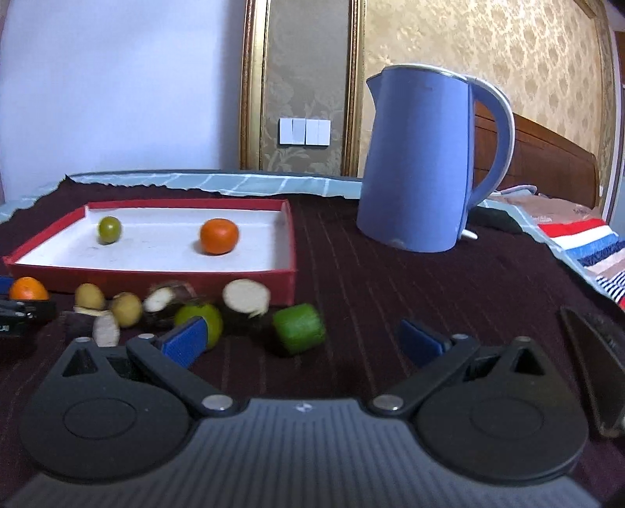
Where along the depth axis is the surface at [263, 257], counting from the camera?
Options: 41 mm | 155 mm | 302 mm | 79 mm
302 mm
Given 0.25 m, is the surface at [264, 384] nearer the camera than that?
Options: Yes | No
Yes
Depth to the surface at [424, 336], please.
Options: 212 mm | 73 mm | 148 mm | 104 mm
104 mm
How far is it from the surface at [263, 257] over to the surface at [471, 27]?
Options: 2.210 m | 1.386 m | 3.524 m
1.386 m
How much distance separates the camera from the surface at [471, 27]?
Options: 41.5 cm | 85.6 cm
85.6 cm
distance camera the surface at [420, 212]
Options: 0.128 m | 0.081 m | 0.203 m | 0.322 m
0.322 m
